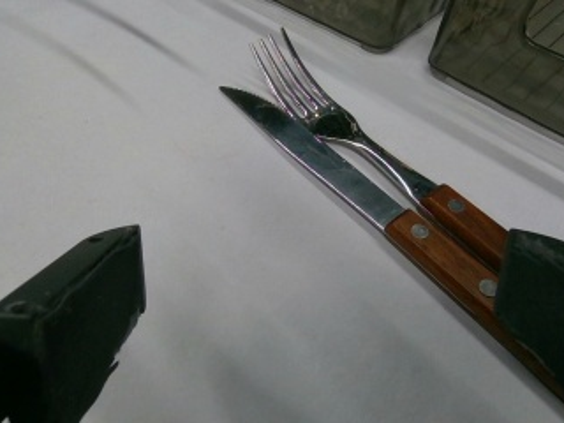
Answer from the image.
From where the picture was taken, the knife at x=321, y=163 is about 157 mm away.
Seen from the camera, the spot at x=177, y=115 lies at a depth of 176 mm.
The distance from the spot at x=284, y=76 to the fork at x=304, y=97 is 18 mm.
